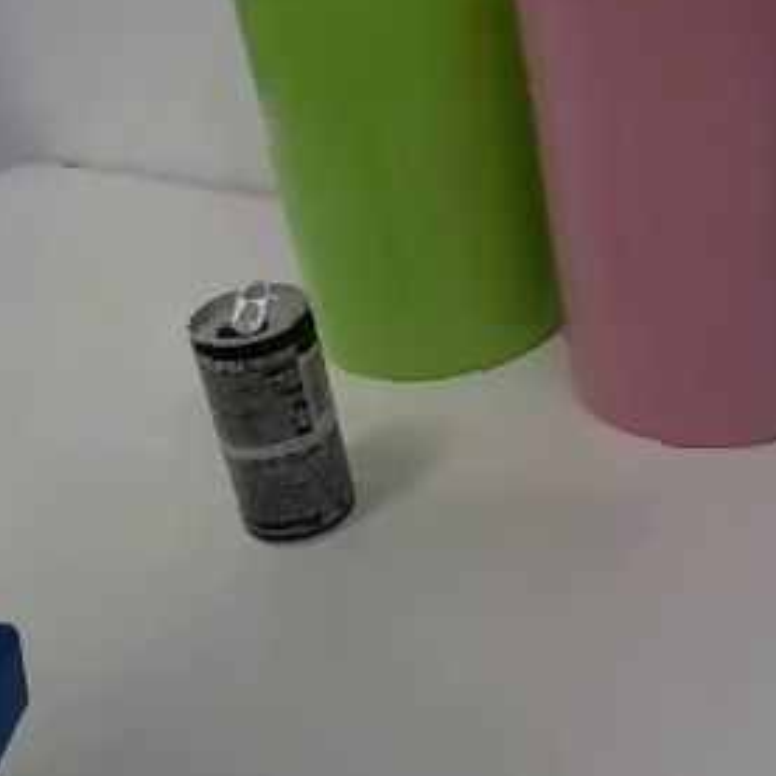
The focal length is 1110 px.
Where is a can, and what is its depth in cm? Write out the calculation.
Pixel: (261, 365)
Edge pixels: (240, 289), (311, 536)
Apparent size = sqrt((311 - 240)^2 + (536 - 289)^2) = 257 px
Actual size ≈ 11.2 cm
Depth = focal length * actual size / apparent size = 1110 * 11.2 / 257 = 48.4 cm
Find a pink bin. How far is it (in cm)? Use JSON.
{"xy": [704, 116], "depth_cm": 42.9}
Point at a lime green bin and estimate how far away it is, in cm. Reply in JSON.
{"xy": [396, 110], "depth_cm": 53.2}
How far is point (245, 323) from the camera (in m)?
0.455
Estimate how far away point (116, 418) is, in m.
0.611
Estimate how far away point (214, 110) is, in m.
0.891
